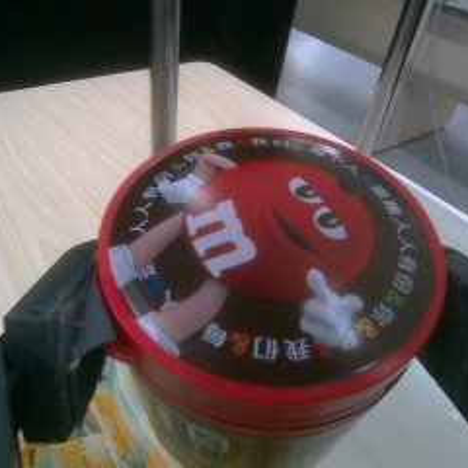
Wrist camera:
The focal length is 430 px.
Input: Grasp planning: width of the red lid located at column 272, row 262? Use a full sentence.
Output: The span of the red lid located at column 272, row 262 from edge to edge is 0.063 meters.
